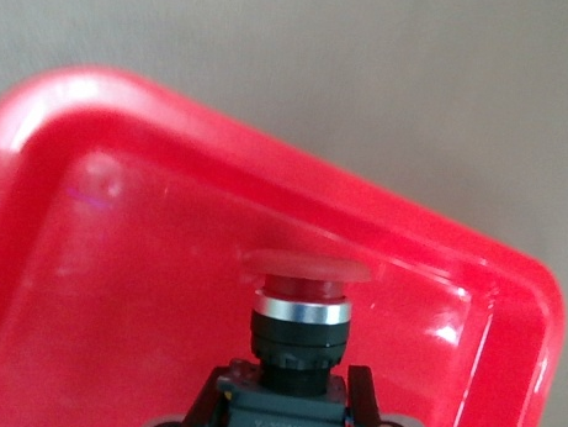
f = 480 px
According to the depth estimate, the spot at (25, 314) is 7.1in from the camera.
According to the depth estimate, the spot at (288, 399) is 5.3in from the camera.
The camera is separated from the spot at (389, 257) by 9.1in.
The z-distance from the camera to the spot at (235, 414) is 5.3in.
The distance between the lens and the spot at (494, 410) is 9.7in.
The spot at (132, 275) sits 7.6in from the camera.
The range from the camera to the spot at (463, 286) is 9.7in.
